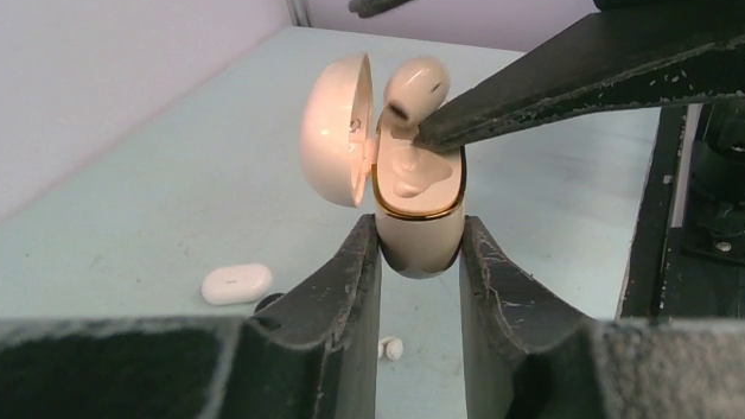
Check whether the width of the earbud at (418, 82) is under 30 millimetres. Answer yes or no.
yes
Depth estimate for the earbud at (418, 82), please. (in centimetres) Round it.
13 centimetres
